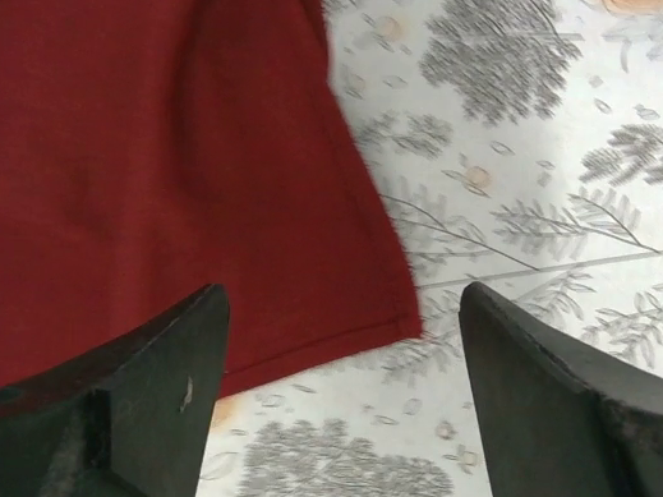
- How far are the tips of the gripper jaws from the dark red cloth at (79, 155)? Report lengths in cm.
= 15.6
